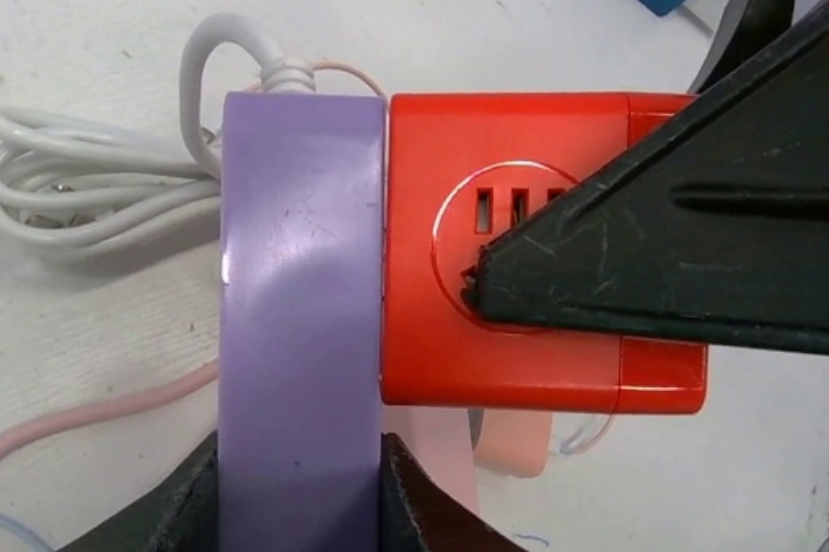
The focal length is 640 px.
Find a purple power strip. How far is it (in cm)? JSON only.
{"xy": [302, 267], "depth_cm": 11.9}
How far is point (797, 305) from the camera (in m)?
0.099
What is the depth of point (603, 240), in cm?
10.5
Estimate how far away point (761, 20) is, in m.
0.165
